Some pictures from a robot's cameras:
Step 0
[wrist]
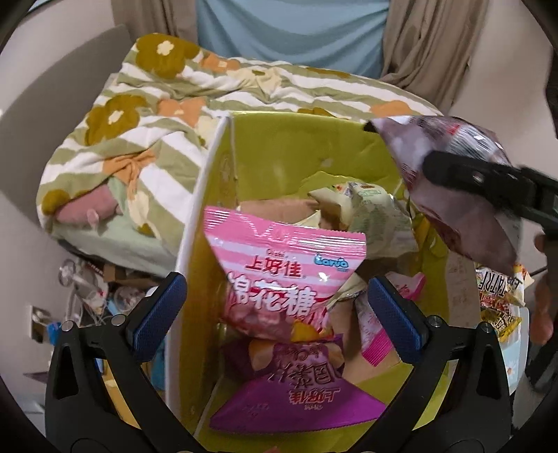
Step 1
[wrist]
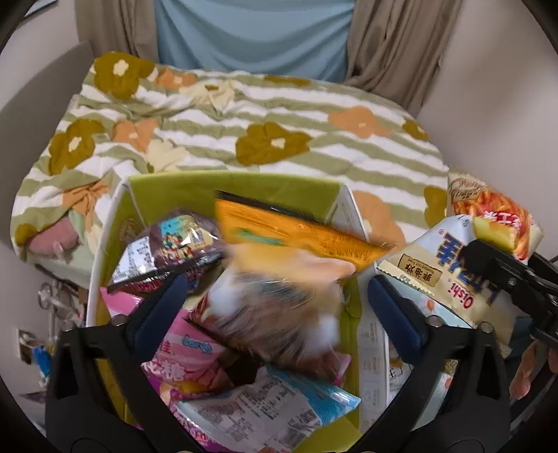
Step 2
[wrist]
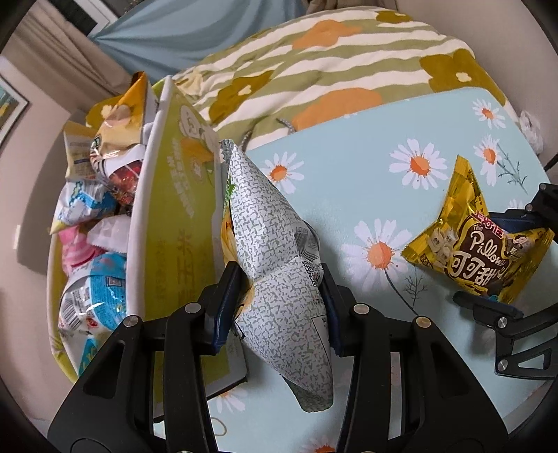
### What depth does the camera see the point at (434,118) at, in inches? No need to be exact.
Its depth is about 7 inches.

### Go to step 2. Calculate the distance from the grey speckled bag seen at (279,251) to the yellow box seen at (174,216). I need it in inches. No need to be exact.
~3 inches

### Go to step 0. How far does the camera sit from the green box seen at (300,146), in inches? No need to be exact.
Depth: 9 inches.

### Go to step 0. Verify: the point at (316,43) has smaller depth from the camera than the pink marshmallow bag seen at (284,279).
No.

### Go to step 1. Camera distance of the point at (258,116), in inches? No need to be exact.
30 inches from the camera.

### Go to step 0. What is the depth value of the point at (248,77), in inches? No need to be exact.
I'd say 29 inches.

